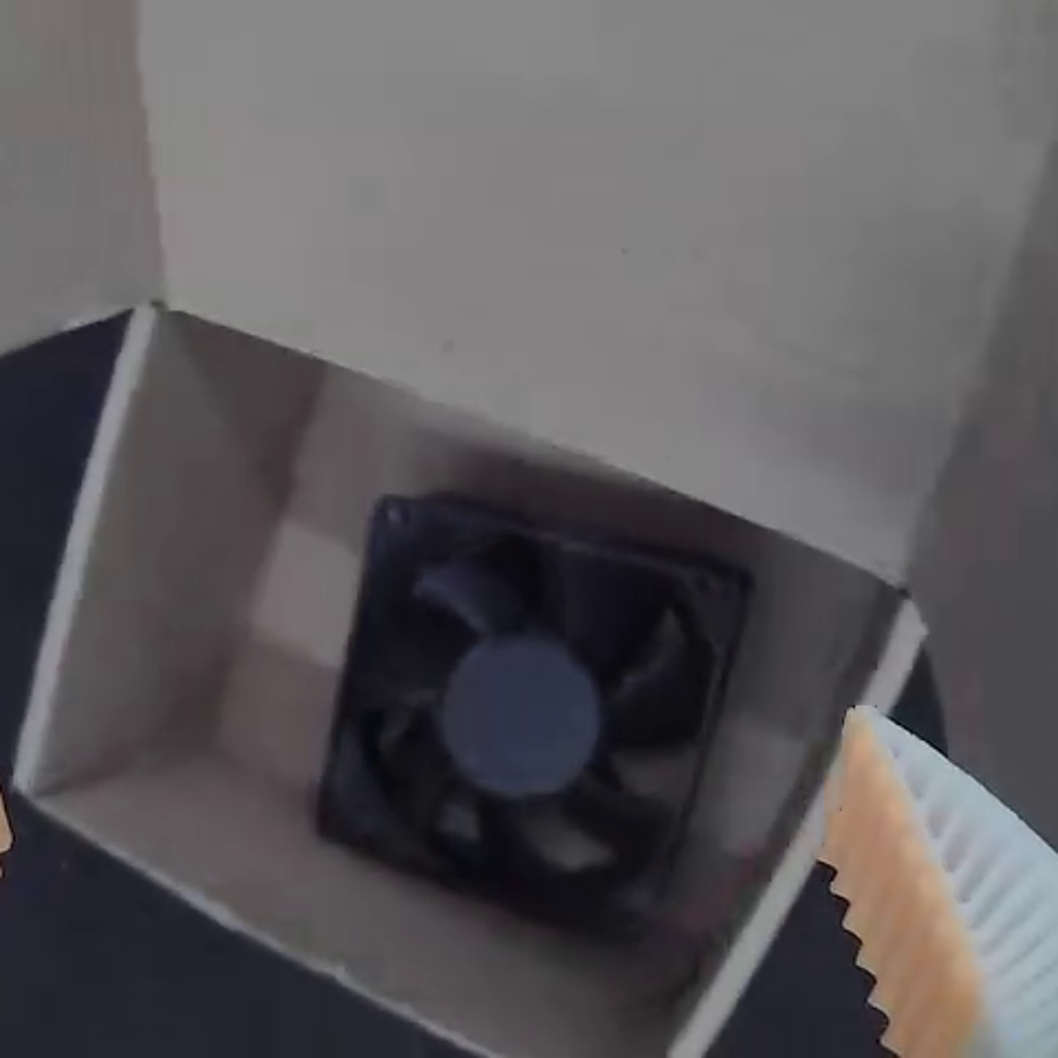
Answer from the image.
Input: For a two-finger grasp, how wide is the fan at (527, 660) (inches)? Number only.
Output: 3.6
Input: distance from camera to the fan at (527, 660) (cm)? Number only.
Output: 28.6
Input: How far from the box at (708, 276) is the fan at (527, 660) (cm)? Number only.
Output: 12.6
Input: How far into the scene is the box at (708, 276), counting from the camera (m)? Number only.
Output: 0.181
